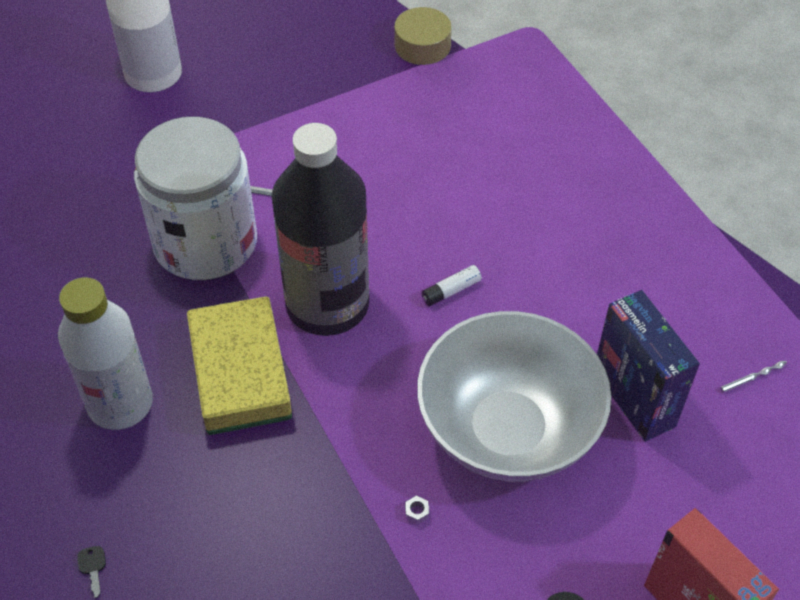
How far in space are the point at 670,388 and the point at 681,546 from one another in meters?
0.13

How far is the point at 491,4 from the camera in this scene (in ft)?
7.31

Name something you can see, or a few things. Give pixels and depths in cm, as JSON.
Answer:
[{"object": "battery", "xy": [451, 285], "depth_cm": 97.1}, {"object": "box", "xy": [645, 365], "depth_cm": 85.0}]

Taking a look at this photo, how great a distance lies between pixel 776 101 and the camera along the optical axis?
2079 millimetres

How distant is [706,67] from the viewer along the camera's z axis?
2129mm

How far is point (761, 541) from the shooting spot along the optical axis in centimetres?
85.4

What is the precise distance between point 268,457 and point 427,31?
460mm

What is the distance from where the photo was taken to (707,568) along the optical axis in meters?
0.75

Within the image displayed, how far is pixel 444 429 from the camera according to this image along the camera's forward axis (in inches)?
34.90

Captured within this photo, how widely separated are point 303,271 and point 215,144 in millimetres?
128

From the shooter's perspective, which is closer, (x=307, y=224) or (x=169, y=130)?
(x=307, y=224)

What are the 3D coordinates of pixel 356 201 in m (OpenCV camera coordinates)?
(-0.031, -0.071, 0.858)

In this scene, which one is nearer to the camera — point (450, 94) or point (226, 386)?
point (226, 386)

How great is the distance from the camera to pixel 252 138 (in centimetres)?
108.6

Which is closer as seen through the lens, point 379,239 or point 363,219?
point 363,219

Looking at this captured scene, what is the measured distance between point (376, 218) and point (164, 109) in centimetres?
23.8

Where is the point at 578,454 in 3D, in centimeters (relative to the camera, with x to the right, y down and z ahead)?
(12.5, 10.8, 83.6)

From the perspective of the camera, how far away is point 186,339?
956 mm
